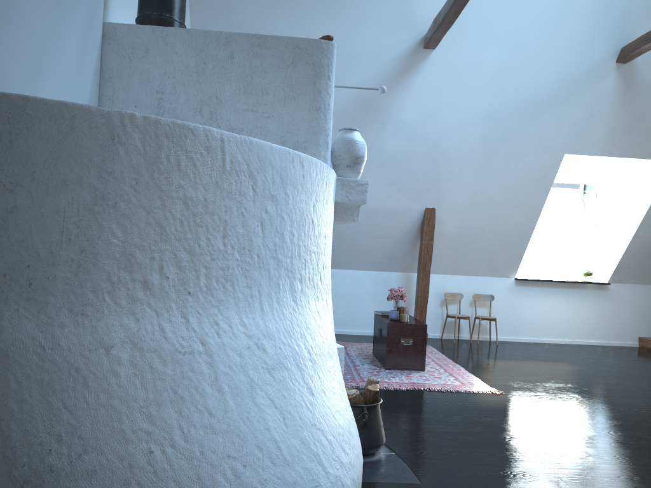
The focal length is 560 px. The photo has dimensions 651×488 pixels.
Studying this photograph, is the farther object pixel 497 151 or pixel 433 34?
pixel 497 151

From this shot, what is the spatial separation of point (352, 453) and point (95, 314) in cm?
103

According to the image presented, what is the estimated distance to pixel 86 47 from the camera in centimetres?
265

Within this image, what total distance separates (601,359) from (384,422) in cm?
445

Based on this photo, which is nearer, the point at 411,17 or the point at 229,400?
the point at 229,400

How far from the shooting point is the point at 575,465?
3367mm

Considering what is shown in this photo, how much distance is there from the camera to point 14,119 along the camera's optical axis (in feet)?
5.14

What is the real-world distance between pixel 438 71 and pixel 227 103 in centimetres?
410

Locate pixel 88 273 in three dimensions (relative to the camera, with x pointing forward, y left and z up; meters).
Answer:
(1.65, 0.69, -0.09)

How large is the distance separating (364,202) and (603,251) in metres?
7.03

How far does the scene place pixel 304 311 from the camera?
227 cm

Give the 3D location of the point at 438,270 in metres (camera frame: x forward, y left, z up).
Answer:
(8.35, -1.68, -0.39)

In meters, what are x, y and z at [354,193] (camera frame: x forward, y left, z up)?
(3.00, -0.15, 0.27)

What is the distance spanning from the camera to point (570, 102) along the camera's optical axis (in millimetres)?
6650

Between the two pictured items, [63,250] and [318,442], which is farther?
[318,442]

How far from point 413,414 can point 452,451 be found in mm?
784

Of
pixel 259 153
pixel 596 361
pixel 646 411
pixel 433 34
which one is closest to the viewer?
pixel 259 153

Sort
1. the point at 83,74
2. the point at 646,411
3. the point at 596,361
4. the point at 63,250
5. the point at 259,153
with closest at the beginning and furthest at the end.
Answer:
the point at 63,250 → the point at 259,153 → the point at 83,74 → the point at 646,411 → the point at 596,361

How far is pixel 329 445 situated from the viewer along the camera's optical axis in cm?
192

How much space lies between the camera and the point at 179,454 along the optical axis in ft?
5.16

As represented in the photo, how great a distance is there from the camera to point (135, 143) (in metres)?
1.71

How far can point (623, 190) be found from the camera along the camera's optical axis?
8.26 metres

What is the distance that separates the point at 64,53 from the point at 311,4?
157 inches
